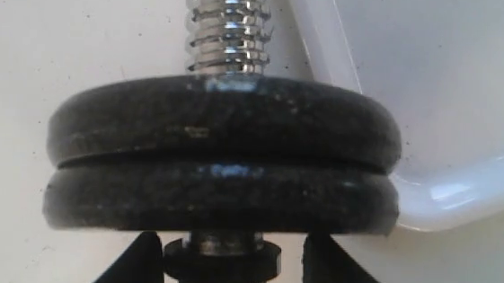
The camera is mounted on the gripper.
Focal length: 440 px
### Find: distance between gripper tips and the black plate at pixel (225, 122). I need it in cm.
Around 5.8cm, I'd say.

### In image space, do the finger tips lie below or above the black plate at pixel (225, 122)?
In the photo, the finger tips are below the black plate at pixel (225, 122).

